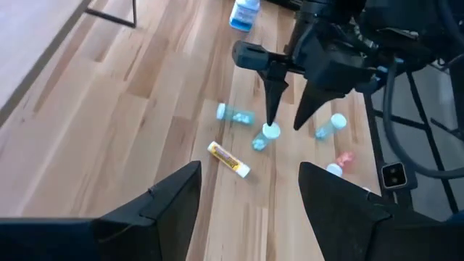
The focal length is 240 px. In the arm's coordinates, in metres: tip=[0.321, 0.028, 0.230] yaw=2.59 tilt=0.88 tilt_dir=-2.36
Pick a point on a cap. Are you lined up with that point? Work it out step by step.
Cap: at (337, 119)
Going straight down, the gripper lands at: (190, 229)
Gap right in the picture ≈ 0.227 m
Gap up in the picture ≈ 0.177 m
Picture right, in the arm's axes = (cos(yaw), sin(yaw)) = (cos(2.59), sin(2.59)) = (-0.852, 0.524)
Picture up, in the arm's axes = (-sin(yaw), cos(yaw)) = (-0.524, -0.852)
Move = gap right * picture right + gap up * picture up = 0.227 * (-0.852, 0.524) + 0.177 * (-0.524, -0.852) = (-0.286, -0.032) m
Goal = tip + move = (0.321, 0.028) + (-0.286, -0.032) = (0.035, -0.004) m
Distance to move = sqrt((-0.286)^2 + (-0.032)^2) = 0.288 m
Lined up (within 0.02 m)? 0.288 >= 0.02, so no
